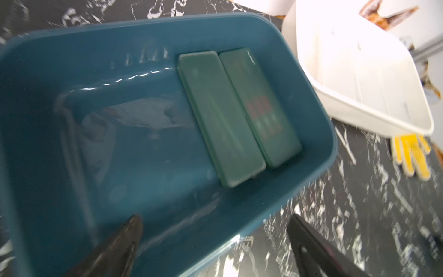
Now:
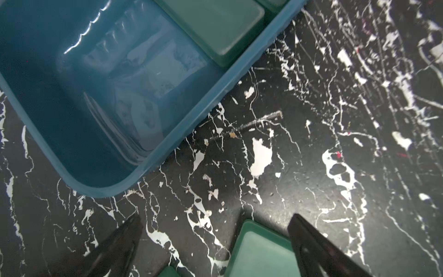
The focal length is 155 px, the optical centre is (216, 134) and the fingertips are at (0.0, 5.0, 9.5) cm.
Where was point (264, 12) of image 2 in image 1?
[265, 165]
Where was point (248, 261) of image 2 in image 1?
out of view
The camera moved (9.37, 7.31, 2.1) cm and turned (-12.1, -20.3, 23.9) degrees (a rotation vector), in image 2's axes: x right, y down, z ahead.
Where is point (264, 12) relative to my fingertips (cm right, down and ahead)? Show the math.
Match in image 1: (265, 165)
Lens distortion: small, but non-square pixels can throw off triangulation
Depth by eye ≈ 16.2 cm
Right of the camera ≈ 5.0 cm
Down from the camera ≈ -12.0 cm
Offset = (right, down, depth) - fingertips = (5.0, -12.0, 16.2) - (0.0, 5.0, 9.5) = (5.0, -17.0, 6.7) cm
Is that point where the fingertips would close? no
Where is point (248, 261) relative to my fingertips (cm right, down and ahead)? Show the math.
Match in image 1: out of view, so can't triangulate
Depth by eye ≈ 14.8 cm
Right of the camera ≈ 3.1 cm
Down from the camera ≈ 11.4 cm
Offset = (right, down, depth) - fingertips = (3.1, 11.4, 14.8) - (0.0, 5.0, 9.5) = (3.1, 6.4, 5.3) cm
Is that point where the fingertips would close? no
